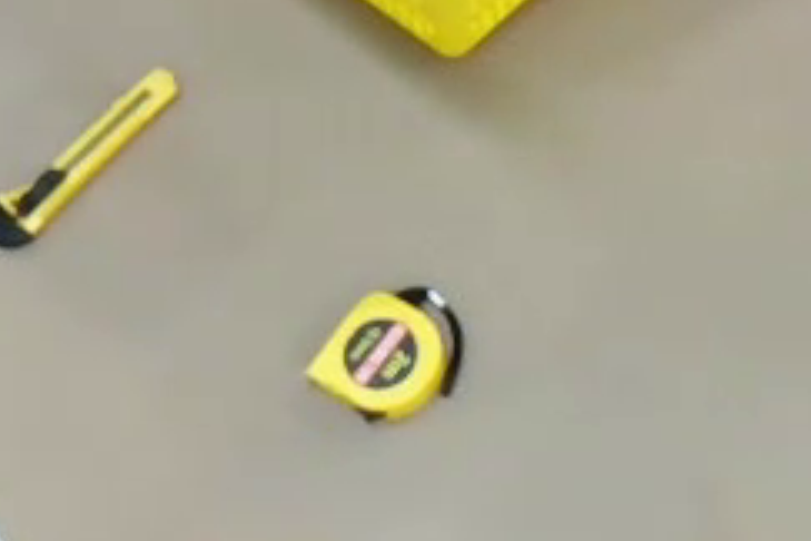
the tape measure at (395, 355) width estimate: 0.073 metres
